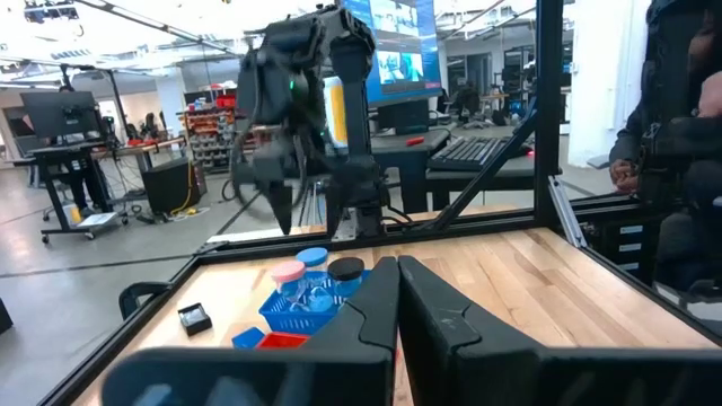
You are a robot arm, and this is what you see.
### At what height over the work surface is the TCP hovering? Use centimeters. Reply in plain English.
I'd estimate 25.8 centimeters.

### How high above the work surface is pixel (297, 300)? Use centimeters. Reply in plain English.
Its height is 6.6 centimeters.

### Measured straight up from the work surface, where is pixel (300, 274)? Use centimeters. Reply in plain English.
It's 9.5 centimeters up.

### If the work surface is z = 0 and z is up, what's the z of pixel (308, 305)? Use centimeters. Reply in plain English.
It's 5.9 centimeters up.

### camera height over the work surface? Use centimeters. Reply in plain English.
It's 31.2 centimeters up.

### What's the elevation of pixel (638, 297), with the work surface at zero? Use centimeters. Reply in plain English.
Its height is 0.0 centimeters.

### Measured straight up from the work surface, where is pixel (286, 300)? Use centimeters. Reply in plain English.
Its height is 6.7 centimeters.

